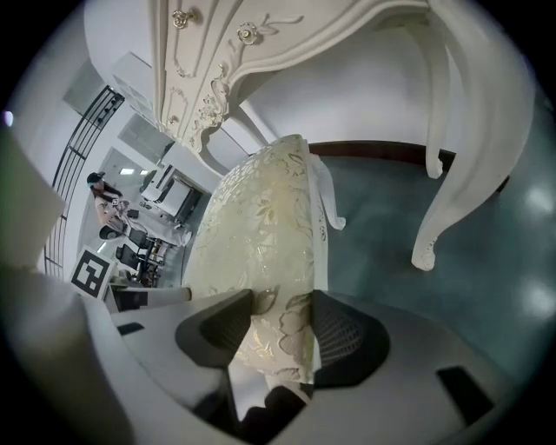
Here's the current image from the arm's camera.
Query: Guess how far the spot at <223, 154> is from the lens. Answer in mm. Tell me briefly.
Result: About 1458 mm from the camera.
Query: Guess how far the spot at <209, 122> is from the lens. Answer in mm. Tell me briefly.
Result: About 283 mm from the camera.
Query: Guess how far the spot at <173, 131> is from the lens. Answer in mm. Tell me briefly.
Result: About 380 mm from the camera.
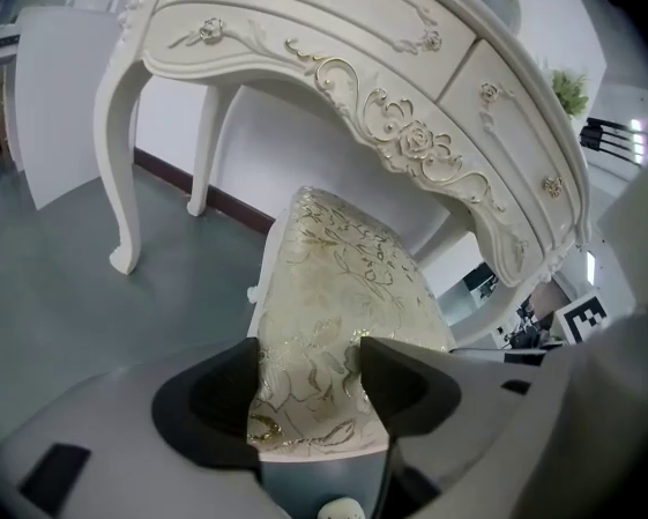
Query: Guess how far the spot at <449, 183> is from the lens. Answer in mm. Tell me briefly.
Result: About 177 mm from the camera.
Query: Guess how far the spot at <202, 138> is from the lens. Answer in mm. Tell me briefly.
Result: About 405 mm from the camera.
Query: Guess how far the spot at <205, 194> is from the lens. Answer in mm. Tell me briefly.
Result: About 576 mm from the camera.
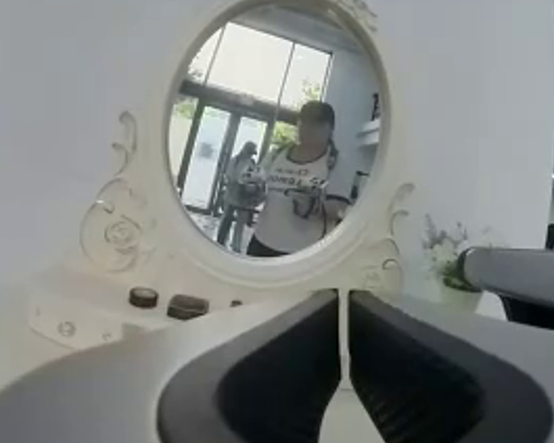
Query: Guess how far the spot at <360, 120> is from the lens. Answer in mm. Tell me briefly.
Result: About 672 mm from the camera.
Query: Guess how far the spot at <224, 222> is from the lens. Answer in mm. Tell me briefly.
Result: About 657 mm from the camera.
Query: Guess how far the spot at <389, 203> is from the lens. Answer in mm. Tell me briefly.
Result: About 666 mm from the camera.
